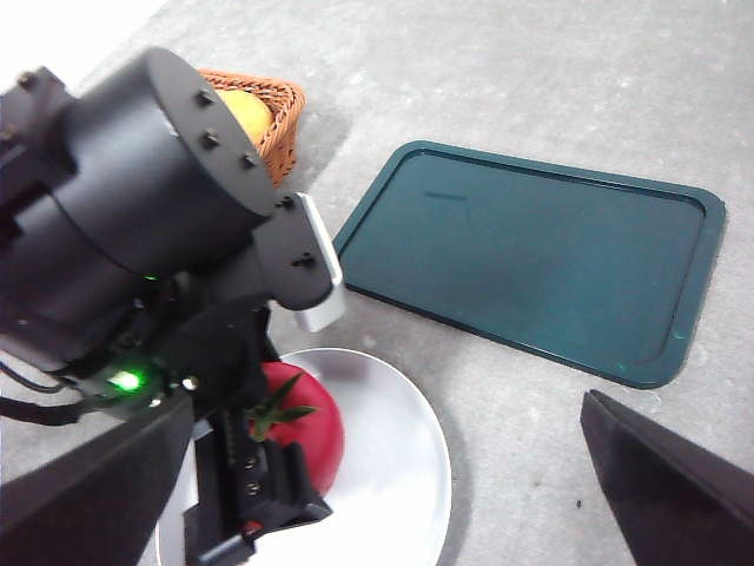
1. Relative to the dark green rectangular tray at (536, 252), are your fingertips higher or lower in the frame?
lower
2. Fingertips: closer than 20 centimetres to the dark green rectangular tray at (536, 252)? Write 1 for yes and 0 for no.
0
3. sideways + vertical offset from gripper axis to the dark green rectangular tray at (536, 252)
right: 11.0 centimetres; down: 4.9 centimetres
